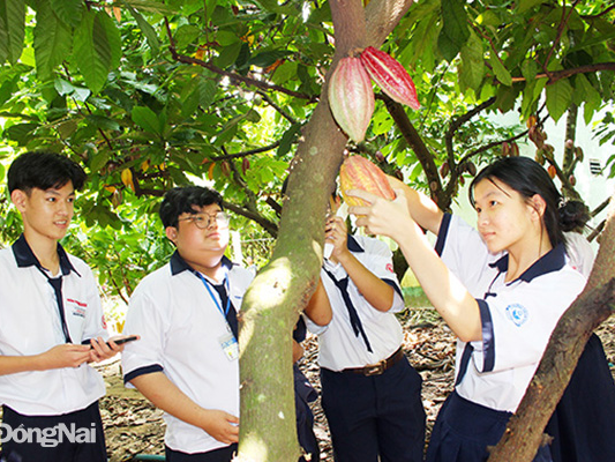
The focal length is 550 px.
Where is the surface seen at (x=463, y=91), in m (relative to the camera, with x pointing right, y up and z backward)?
(0.57, 0.51, -2.02)

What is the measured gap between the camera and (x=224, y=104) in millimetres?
2708

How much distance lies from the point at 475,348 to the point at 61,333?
130 cm

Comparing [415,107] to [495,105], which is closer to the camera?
[415,107]

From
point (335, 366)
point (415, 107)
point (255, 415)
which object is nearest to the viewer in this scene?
point (255, 415)

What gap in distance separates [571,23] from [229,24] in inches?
44.4

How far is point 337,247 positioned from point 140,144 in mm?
962

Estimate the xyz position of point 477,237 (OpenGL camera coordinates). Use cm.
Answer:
(50, -2, -163)

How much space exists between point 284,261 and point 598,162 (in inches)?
368

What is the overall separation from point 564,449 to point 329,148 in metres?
0.96

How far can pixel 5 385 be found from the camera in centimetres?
165

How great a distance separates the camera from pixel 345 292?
2.13 m

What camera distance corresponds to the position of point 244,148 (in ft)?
11.2

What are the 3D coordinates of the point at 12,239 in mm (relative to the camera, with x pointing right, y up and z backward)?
(-2434, -71, -4472)

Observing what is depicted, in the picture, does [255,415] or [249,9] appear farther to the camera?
[249,9]

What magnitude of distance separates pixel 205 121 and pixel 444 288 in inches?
50.1

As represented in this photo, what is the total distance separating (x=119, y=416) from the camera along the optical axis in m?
3.62

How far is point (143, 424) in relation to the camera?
11.3ft

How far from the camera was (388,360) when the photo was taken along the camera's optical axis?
2127mm

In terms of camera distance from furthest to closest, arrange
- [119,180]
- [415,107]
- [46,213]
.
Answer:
[119,180]
[46,213]
[415,107]

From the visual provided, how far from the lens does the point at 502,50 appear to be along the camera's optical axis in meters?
2.34

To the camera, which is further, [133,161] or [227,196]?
[227,196]

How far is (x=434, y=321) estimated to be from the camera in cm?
539
